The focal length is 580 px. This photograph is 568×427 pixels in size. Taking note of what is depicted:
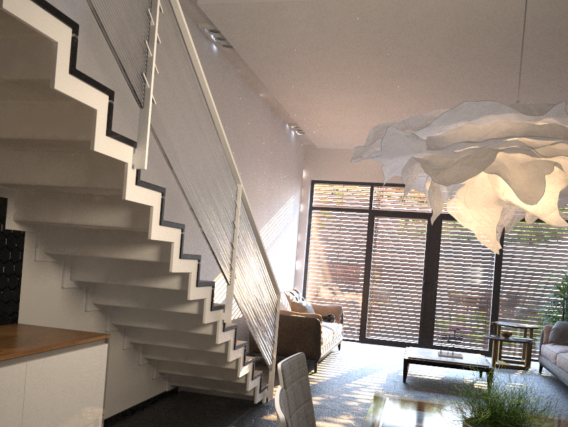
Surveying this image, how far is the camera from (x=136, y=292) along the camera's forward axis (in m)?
3.99

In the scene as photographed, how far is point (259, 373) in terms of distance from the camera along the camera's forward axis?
5.18 meters

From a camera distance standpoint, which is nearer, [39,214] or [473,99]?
[39,214]

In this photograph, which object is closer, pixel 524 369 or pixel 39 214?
pixel 39 214

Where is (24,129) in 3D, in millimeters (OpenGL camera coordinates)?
(-1143, 367, -2592)

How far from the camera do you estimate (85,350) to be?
2.94 meters

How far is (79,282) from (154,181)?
52.7 inches

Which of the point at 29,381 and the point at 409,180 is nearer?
the point at 409,180

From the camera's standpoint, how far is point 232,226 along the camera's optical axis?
4.09 m

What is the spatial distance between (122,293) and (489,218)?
276cm

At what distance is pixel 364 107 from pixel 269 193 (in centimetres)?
193

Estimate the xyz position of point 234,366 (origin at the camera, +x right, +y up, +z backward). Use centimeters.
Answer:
(-40, -125, -468)

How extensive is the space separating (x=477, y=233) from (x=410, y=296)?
857cm

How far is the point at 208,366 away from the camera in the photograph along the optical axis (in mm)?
5036

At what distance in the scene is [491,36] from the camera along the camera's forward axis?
16.9 ft

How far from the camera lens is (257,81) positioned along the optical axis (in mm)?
7339

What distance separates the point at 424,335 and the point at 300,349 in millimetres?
3796

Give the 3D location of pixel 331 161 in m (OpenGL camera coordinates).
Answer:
(0.86, 0.95, -10.81)

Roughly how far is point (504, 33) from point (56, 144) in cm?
396

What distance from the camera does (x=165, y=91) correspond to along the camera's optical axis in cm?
296

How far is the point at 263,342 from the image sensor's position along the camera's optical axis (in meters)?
5.07

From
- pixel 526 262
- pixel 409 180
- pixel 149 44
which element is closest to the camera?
pixel 409 180

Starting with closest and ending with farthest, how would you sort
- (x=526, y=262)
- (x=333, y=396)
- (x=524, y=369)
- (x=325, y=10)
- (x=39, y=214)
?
(x=39, y=214), (x=325, y=10), (x=333, y=396), (x=524, y=369), (x=526, y=262)
